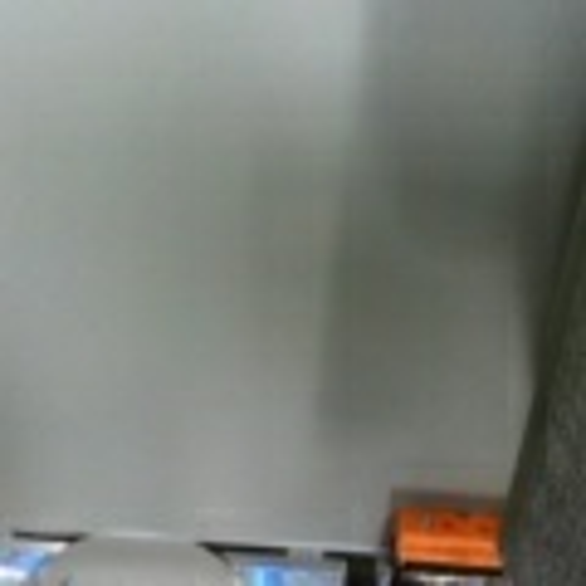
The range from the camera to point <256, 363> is 11 in.
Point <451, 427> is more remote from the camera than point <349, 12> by 2 in.
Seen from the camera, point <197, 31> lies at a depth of 10 in.
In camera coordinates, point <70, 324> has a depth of 11 in.
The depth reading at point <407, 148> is 10 in.
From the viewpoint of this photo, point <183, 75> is 10 in away.
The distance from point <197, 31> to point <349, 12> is 2 in.
